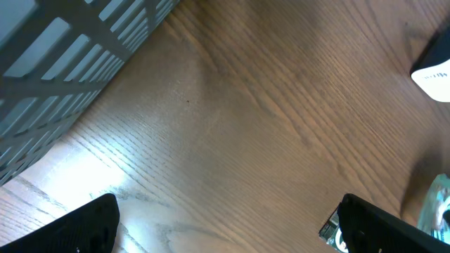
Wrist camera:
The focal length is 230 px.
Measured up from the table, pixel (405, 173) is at 0.0in.
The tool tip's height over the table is 8.4in.
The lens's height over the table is 11.9in.
